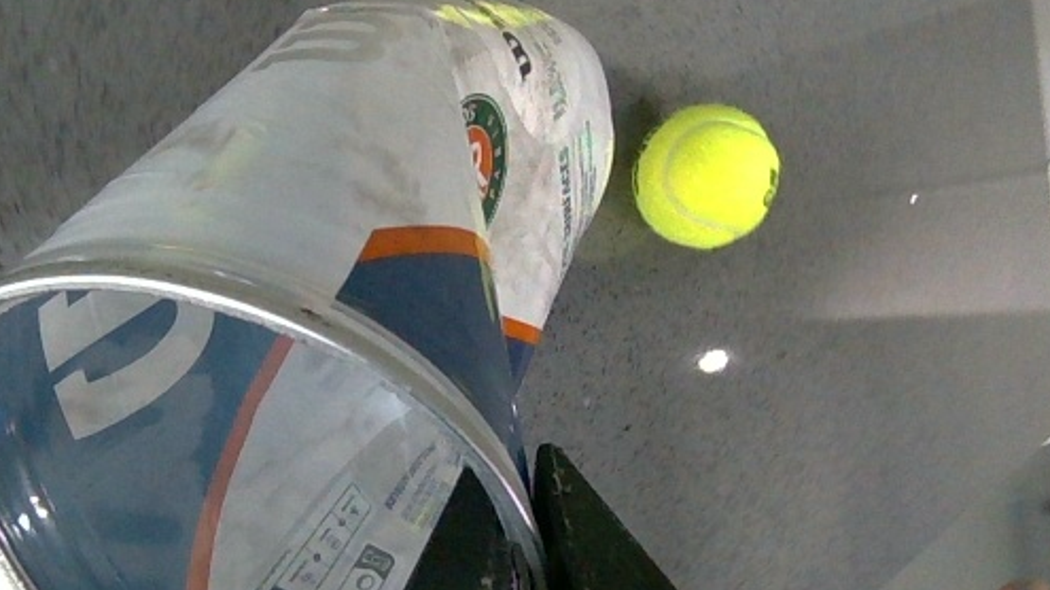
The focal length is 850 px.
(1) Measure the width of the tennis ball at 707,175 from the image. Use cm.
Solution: About 6.2 cm.
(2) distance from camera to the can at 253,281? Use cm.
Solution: About 8.1 cm.
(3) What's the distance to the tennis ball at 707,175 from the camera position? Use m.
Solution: It's about 0.372 m away.
